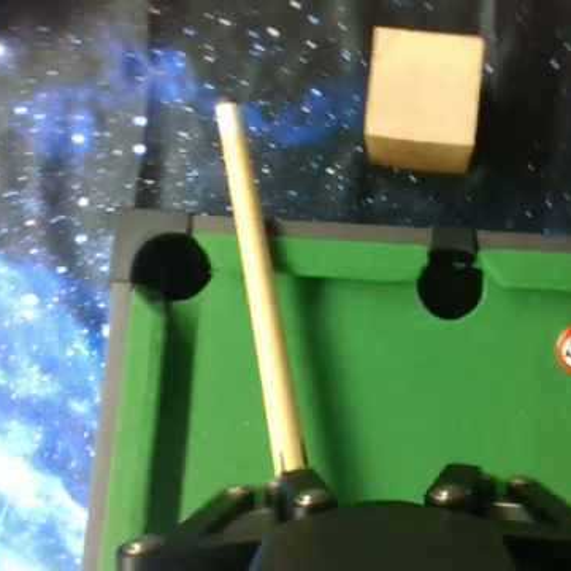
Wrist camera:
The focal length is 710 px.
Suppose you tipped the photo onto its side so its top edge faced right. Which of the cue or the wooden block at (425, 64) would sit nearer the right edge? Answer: the wooden block
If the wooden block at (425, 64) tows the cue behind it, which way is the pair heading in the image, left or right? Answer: right
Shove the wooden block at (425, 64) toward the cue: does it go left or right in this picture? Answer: left
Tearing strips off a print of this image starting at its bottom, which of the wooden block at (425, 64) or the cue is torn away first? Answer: the cue
